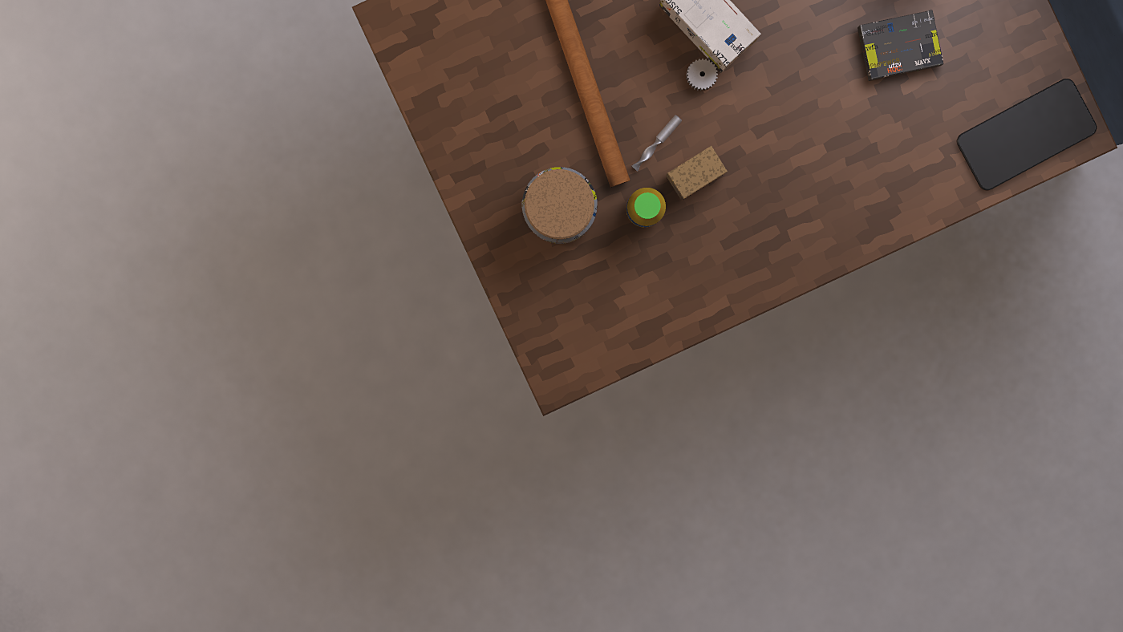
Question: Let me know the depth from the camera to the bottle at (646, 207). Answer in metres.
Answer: 2.74 m

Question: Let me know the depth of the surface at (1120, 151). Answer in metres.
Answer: 3.48 m

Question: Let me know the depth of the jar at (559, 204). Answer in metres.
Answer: 2.75 m

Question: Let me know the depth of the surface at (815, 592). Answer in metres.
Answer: 3.50 m

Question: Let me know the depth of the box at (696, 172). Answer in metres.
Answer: 2.80 m

